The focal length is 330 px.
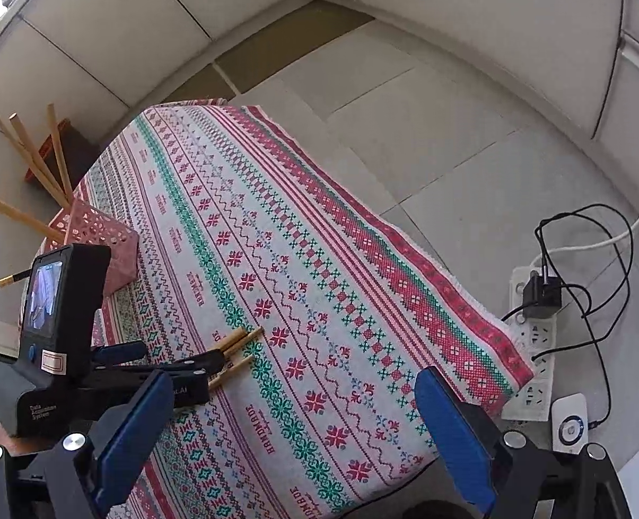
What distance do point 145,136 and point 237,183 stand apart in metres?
0.276

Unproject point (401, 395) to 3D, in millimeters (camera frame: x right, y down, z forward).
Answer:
(53, 85, 189)

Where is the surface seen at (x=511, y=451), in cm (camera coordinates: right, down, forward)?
(5.0, 4.7, 6.1)

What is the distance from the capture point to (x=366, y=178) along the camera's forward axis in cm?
58.6

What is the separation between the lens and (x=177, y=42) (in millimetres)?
913

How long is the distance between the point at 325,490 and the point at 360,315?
12.5cm

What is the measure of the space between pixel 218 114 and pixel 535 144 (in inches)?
21.46

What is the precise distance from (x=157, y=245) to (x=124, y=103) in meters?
1.042

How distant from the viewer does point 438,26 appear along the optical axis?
55.3 centimetres

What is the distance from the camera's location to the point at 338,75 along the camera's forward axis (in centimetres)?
74.2

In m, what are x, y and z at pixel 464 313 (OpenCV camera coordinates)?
(0.101, 0.035, 0.209)

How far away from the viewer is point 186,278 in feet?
0.979

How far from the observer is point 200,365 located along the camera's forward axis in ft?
0.712

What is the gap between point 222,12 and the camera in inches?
35.28

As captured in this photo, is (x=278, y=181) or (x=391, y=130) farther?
(x=391, y=130)

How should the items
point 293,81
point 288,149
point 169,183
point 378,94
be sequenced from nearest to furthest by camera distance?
point 288,149
point 169,183
point 378,94
point 293,81

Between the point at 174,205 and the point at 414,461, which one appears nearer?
the point at 414,461

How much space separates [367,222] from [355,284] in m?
0.065

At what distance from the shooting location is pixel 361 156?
0.610m

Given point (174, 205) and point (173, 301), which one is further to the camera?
point (174, 205)

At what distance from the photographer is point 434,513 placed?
1.040ft

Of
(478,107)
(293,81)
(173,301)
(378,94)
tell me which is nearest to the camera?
(173,301)

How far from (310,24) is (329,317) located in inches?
43.07
